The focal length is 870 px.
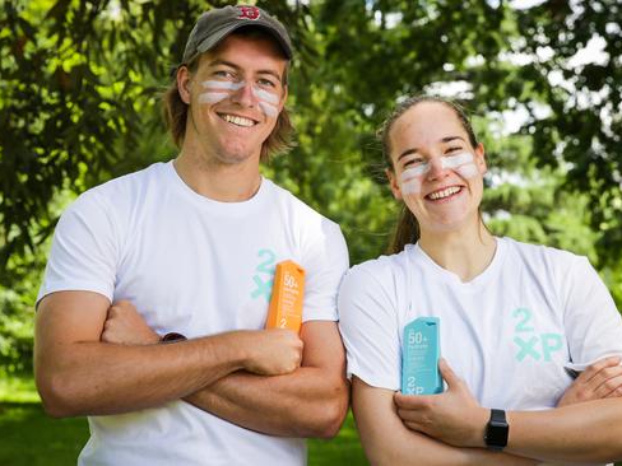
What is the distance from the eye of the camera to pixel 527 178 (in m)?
27.0

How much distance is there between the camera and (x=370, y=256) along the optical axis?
8.27 m

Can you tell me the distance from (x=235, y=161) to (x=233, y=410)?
83 centimetres

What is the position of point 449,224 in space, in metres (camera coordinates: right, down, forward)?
(0.48, -0.03, 3.00)

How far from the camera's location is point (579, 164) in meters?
8.94

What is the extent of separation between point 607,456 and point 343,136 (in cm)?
1156

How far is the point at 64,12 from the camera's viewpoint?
20.3ft

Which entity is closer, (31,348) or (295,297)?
(295,297)

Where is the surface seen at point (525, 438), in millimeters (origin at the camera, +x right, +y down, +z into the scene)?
(654, 627, 2636)

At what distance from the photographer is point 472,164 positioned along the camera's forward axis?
304 cm

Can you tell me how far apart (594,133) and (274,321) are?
7171 millimetres

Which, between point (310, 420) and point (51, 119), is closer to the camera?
point (310, 420)

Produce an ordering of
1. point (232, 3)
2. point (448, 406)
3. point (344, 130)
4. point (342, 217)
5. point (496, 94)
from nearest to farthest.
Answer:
1. point (448, 406)
2. point (232, 3)
3. point (496, 94)
4. point (344, 130)
5. point (342, 217)

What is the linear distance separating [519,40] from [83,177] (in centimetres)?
681

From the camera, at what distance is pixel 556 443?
8.67ft

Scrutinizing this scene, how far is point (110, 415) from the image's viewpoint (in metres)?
2.78

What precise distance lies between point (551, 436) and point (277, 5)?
13.2 ft

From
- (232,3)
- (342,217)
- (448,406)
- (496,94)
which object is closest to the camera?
(448,406)

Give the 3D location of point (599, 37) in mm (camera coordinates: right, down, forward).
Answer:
(2999, -2033, 8963)

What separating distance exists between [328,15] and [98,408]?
7.93 meters

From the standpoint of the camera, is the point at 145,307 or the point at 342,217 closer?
the point at 145,307

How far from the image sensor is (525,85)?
11077mm

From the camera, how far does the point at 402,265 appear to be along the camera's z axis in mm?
3054
